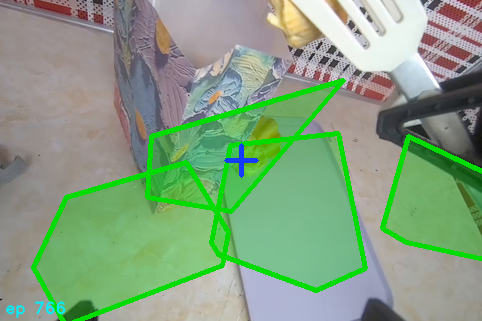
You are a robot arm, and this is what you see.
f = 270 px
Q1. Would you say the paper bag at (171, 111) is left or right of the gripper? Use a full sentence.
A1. With respect to the fingers, the paper bag at (171, 111) is located on the left.

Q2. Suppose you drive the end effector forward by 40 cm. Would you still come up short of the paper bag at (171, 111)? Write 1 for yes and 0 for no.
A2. 0

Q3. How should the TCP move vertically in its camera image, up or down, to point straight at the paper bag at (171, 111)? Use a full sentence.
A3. To be aimed dead at the paper bag at (171, 111), I should move in my camera view up.

